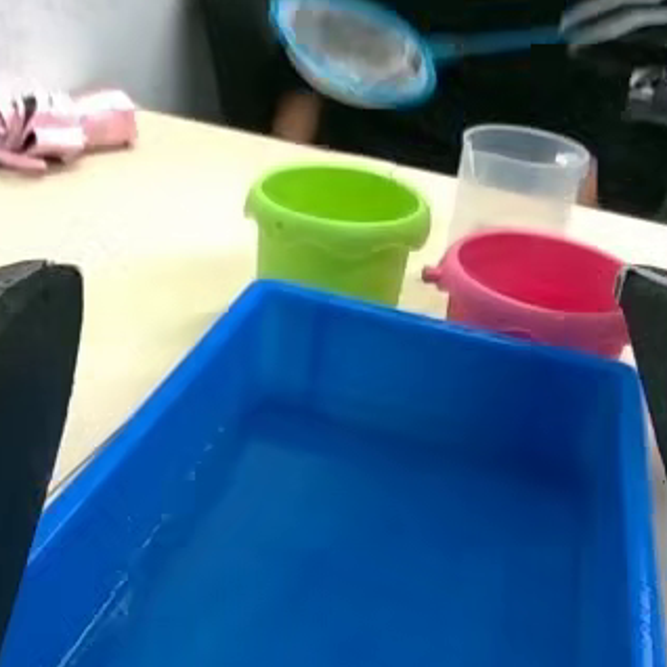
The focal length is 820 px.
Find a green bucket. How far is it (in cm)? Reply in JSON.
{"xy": [340, 229], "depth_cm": 45.2}
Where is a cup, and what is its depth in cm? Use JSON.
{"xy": [531, 191], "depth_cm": 45.0}
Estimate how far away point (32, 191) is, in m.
0.67
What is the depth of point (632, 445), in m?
0.31
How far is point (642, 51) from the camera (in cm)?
39.6
